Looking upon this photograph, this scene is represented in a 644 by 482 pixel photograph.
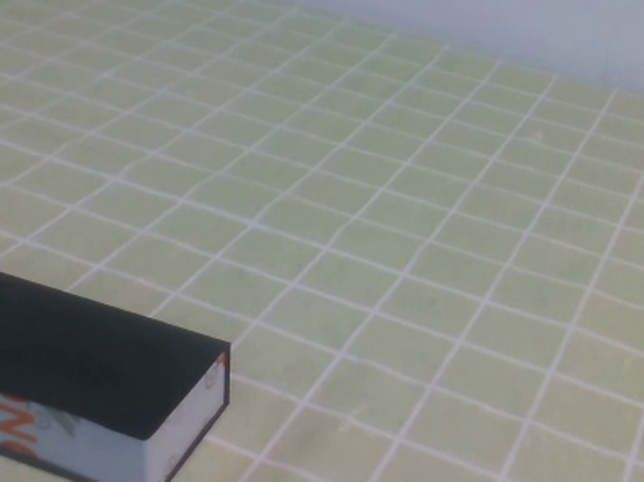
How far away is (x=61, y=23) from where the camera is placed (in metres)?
0.82

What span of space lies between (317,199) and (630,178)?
219mm

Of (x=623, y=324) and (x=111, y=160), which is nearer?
(x=623, y=324)

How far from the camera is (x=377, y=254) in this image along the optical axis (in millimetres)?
569

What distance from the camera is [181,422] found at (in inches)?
16.25

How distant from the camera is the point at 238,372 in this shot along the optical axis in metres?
0.48

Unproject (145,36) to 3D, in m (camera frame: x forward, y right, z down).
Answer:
(0.808, -0.140, -0.164)

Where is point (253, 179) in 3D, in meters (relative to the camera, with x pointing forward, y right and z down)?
(0.632, -0.043, -0.039)

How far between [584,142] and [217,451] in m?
0.39

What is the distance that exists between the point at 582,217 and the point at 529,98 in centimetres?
17.1

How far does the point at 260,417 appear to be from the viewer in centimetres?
45.3

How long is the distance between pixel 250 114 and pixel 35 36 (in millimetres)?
204

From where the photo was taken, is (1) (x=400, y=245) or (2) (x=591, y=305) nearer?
(2) (x=591, y=305)

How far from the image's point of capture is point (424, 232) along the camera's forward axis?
23.28 inches

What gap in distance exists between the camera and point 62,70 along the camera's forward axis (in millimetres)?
746

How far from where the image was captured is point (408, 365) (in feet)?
1.60

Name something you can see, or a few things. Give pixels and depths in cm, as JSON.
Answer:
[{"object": "case", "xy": [39, 362], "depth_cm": 42.1}]
